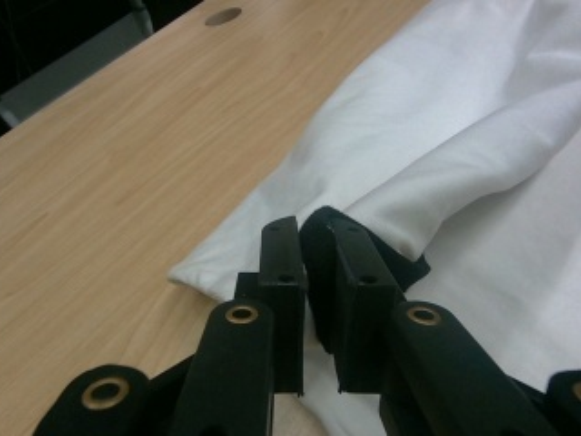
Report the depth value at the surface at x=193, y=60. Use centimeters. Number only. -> 42
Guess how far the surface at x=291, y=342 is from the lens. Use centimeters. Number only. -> 7
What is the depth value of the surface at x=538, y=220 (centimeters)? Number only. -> 19
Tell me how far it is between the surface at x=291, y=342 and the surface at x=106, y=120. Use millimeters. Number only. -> 372
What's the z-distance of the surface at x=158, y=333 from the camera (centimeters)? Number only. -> 20
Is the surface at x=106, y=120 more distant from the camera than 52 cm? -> No.
